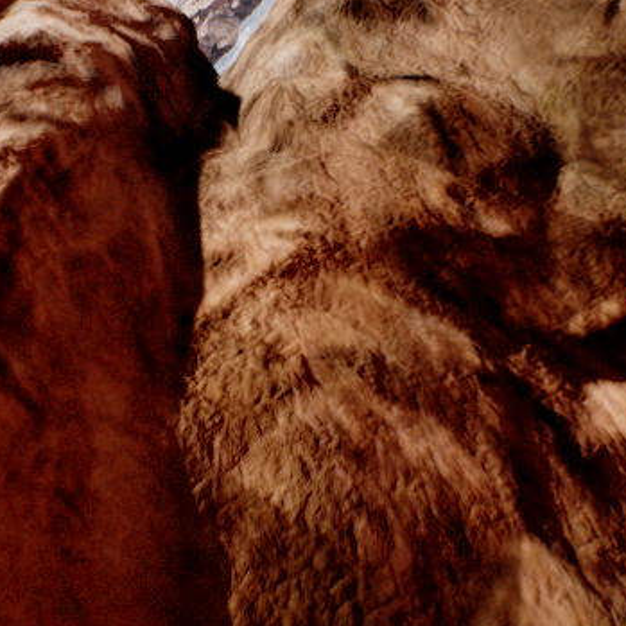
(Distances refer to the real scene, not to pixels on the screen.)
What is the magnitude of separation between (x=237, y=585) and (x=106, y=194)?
231 centimetres

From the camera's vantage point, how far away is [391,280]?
12.5ft

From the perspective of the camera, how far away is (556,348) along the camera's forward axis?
12.6 ft

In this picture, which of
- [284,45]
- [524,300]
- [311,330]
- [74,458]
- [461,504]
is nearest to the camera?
[74,458]

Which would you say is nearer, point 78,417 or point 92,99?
point 78,417

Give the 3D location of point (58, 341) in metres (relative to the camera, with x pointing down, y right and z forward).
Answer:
(0.14, -1.34, 2.92)

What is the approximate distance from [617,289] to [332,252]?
6.10 ft

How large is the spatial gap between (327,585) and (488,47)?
14.9 feet

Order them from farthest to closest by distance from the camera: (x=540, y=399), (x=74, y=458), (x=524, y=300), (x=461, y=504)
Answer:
(x=524, y=300) → (x=540, y=399) → (x=461, y=504) → (x=74, y=458)

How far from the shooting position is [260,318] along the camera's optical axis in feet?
11.1

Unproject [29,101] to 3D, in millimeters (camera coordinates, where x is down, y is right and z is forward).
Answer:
(-1402, -1877, 3477)

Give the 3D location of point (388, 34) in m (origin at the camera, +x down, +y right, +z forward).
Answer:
(-2.76, 0.73, 5.48)

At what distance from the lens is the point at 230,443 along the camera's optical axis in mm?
2962

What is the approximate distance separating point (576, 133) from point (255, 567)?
380 centimetres

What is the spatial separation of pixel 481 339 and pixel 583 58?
2.51 metres

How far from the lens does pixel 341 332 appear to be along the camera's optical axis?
346 centimetres

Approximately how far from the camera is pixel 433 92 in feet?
15.2

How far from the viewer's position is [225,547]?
2856mm

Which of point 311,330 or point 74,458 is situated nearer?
point 74,458

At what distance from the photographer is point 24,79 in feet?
11.8

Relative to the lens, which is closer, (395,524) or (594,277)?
(395,524)

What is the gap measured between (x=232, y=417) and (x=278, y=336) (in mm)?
524

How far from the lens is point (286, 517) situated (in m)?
2.75
